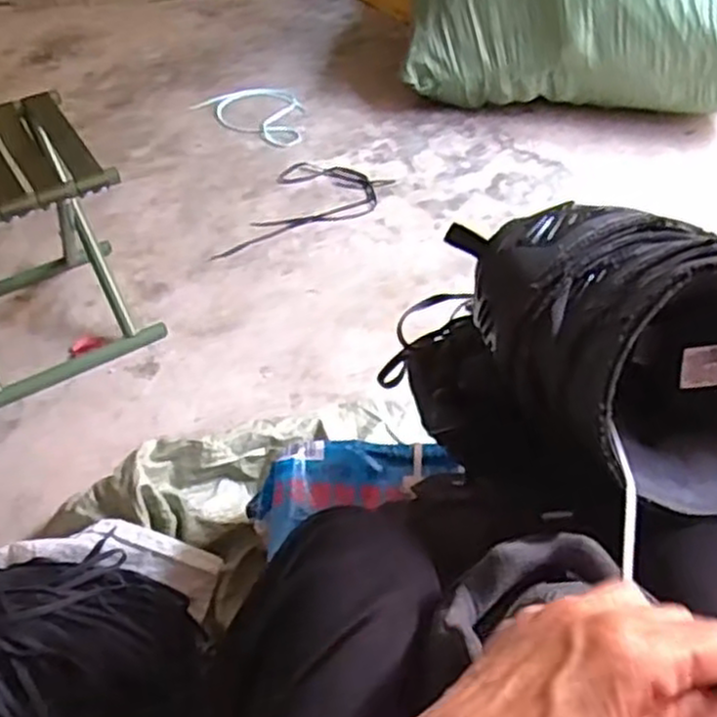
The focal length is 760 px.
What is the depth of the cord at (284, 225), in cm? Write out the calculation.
Endpoints: (212, 256), (376, 206)
True span: about 31.2 cm
Apparent span = sqrt((376 - 212)^2 + (256 - 206)^2) = 171 px
Distance = focal length * true span / apparent span = 760 * 31.2 / 171 = 138.7 cm
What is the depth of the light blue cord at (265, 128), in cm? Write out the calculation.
Endpoints: (200, 102), (301, 141)
True span: about 23.2 cm
Apparent span = sqrt((301 - 200)^2 + (141 - 102)^2) = 108 px
Distance = focal length * true span / apparent span = 760 * 23.2 / 108 = 163.3 cm
